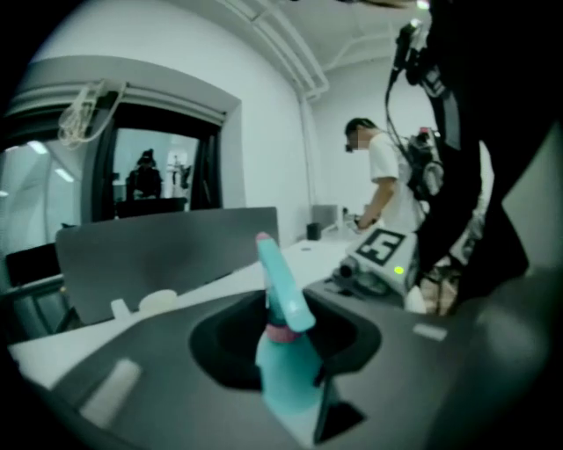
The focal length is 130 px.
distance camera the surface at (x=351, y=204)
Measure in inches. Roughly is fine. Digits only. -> 66
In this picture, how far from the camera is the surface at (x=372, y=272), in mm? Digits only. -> 140
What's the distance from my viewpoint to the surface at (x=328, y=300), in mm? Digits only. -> 74
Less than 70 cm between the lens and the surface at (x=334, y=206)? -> nope
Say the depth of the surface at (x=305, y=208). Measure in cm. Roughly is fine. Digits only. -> 155
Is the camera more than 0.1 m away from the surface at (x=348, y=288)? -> yep
